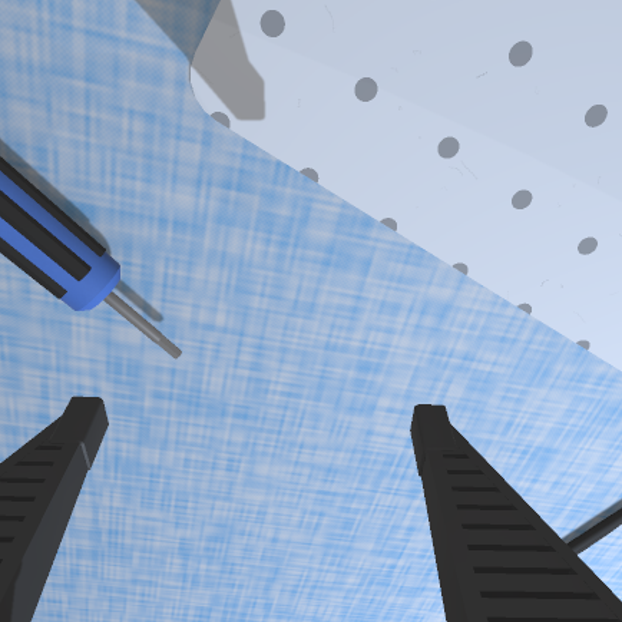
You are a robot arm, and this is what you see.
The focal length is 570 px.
Find the depth of the spot at 546,189. Give it in mm. Tell me briefly.
Answer: Estimated at 192 mm.
At what distance from the camera does the screwdriver at 16,215 appear? Give it in mm. Tell me briefly.
Answer: Around 172 mm.
Estimate, in the real 3D scene, the distance from the screwdriver at 16,215 to the spot at 457,240. Give it in mm. Answer in a sentence.
Answer: The distance is about 144 mm.
